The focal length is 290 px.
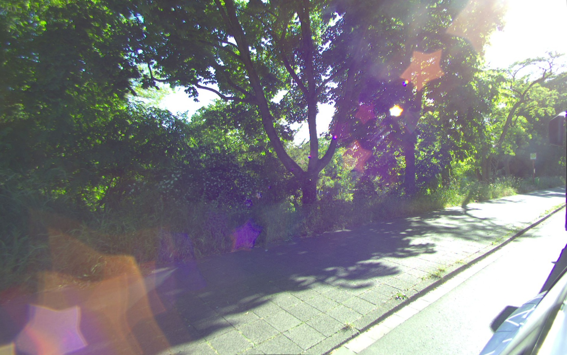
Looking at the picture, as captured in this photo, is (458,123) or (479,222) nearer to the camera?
(479,222)

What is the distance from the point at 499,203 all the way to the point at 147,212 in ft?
45.5

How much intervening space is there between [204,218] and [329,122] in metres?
9.32

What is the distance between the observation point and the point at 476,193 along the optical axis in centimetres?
1403

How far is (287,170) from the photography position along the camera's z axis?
9.65 m

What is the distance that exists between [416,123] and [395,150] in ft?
7.38

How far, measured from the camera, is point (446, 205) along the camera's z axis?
11300 mm

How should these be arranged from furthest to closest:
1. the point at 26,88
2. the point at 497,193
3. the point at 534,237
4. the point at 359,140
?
the point at 497,193, the point at 359,140, the point at 534,237, the point at 26,88

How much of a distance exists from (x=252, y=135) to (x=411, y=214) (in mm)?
7433

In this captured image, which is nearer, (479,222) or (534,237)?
(534,237)

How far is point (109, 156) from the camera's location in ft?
20.6

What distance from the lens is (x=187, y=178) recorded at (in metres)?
7.91

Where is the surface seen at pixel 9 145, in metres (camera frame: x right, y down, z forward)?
(-4.57, -0.46, 4.96)

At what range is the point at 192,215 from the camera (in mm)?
5260

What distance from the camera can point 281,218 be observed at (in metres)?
6.61

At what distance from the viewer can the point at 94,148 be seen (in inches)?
251

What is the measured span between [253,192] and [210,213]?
2931mm

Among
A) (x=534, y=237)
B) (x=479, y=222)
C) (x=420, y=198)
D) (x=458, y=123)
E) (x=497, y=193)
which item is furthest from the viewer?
(x=497, y=193)

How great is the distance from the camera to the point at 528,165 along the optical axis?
33.5m

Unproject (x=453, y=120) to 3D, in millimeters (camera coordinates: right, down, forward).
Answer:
(8429, -2473, 14197)

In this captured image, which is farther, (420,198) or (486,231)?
(420,198)

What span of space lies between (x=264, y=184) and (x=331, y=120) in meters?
6.33

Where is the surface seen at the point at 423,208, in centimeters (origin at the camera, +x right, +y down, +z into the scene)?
(486, 112, 993)
